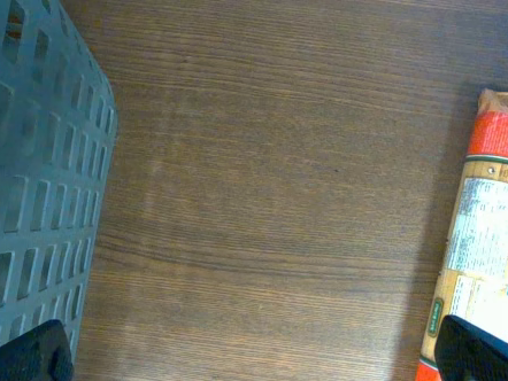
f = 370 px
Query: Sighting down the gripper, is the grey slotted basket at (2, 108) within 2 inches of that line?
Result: no
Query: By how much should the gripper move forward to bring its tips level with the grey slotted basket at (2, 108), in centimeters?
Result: 10.9 centimeters in the pointing direction.
